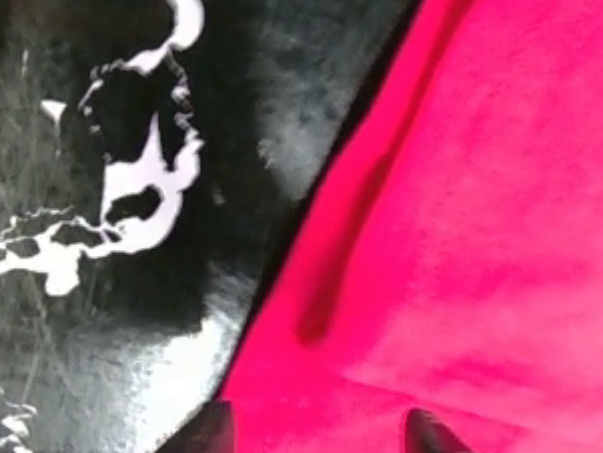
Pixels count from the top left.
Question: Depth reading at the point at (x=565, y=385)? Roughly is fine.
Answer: About 19 cm.

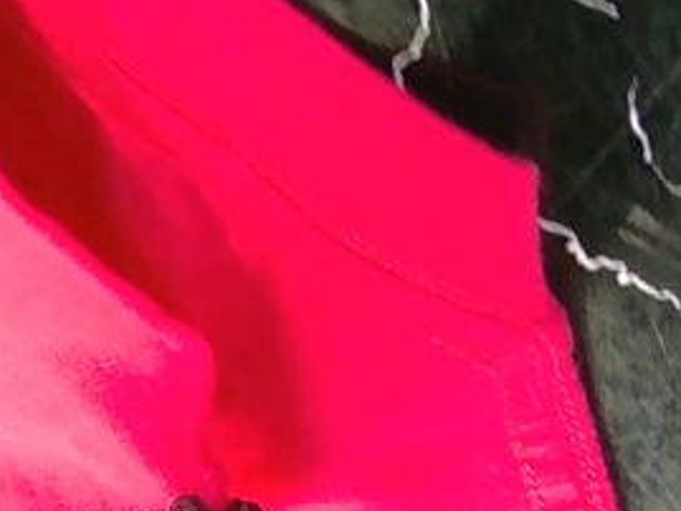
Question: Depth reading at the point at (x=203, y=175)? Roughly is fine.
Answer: About 14 cm.

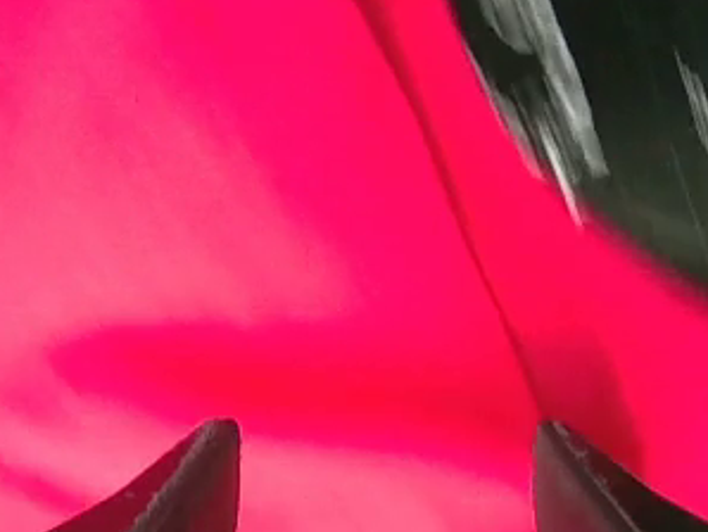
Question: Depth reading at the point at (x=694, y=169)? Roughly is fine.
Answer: About 20 cm.

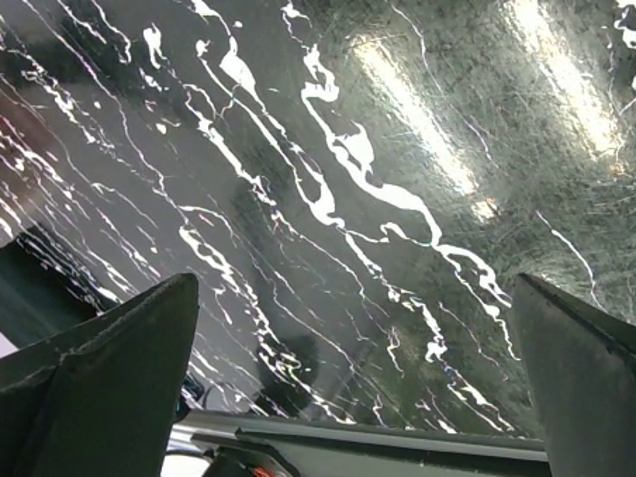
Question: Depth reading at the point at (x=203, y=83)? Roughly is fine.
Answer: About 25 cm.

